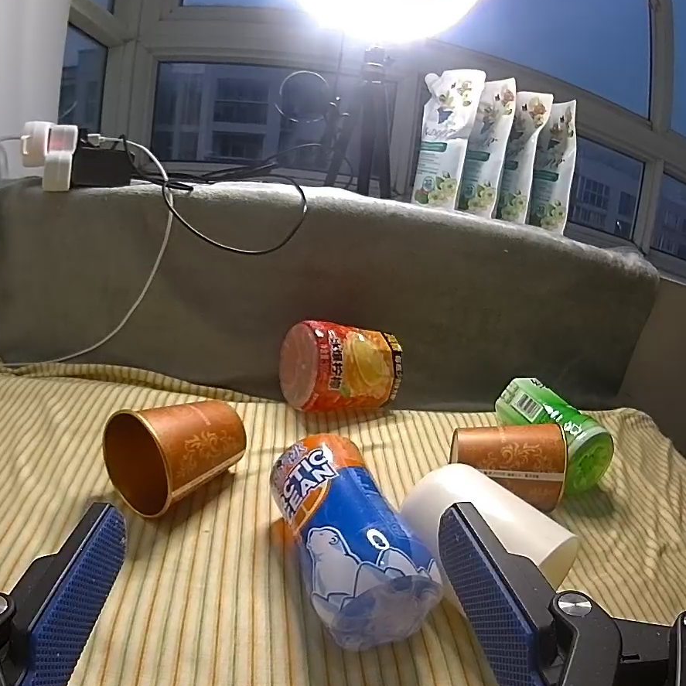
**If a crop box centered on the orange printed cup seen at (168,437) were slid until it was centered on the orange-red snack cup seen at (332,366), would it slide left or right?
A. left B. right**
B.

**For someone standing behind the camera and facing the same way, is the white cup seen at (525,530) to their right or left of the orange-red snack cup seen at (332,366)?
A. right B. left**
A.

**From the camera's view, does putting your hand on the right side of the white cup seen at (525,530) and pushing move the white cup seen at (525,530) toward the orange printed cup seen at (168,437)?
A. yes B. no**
A.

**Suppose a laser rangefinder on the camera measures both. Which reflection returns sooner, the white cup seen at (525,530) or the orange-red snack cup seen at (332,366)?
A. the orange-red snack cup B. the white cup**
B.

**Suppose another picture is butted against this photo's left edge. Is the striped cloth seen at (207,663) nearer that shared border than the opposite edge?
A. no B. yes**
B.

